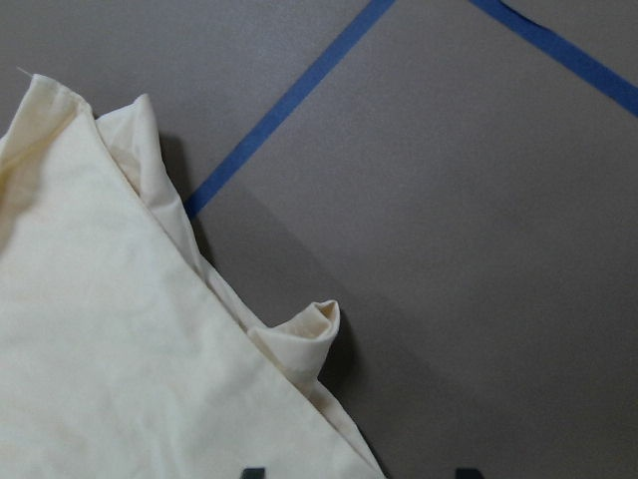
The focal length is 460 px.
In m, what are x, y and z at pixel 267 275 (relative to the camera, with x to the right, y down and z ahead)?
(-0.025, 0.018, 0.222)

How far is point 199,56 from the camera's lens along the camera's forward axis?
0.834ft

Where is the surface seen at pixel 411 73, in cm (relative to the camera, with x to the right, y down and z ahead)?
(4.3, -7.8, 21.9)

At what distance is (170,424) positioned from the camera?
0.21 meters

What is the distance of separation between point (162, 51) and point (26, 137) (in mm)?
91

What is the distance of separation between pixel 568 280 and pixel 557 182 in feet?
0.14

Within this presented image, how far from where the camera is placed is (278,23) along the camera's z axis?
0.24 m

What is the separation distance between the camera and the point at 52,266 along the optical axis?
254 millimetres

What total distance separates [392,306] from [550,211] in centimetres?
7.8

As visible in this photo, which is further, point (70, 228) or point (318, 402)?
point (70, 228)

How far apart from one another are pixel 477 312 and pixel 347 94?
0.391 feet

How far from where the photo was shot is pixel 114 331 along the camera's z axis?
23.1 cm

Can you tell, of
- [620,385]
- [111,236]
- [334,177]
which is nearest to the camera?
[620,385]

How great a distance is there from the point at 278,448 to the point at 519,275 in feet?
0.42

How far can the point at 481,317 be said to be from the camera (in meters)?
0.19

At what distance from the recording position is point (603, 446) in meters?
0.17

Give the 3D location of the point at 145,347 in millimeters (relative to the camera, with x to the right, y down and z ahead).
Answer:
(-85, 53, 223)

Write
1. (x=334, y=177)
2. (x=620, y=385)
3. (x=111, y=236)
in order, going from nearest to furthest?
(x=620, y=385)
(x=334, y=177)
(x=111, y=236)

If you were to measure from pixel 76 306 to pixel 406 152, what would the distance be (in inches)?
7.40

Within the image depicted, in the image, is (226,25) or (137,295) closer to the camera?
(137,295)

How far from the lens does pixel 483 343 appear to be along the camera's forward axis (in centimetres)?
19.1

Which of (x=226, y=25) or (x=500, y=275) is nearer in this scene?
(x=500, y=275)

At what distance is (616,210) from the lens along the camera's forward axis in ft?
0.61
